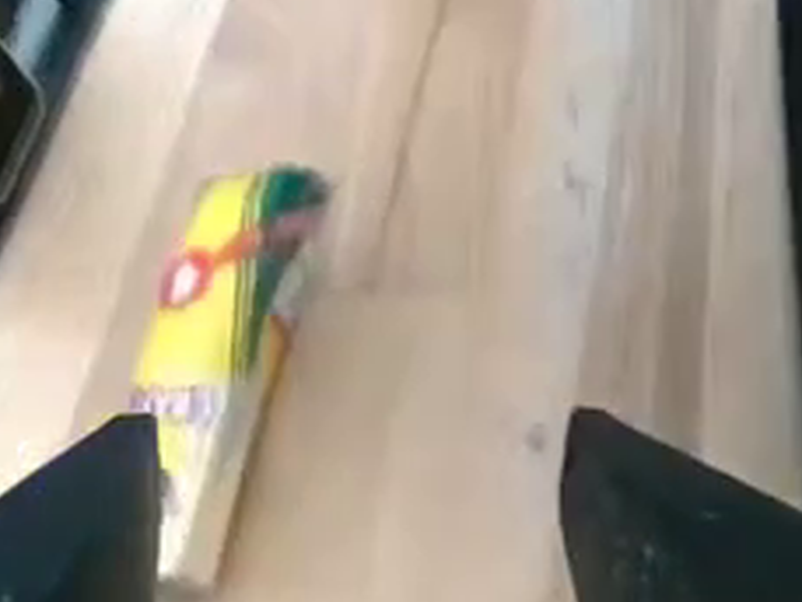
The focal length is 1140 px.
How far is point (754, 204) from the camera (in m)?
0.242
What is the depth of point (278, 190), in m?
0.254
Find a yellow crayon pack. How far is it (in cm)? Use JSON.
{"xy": [236, 271], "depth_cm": 24.4}
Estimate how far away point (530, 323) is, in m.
0.245
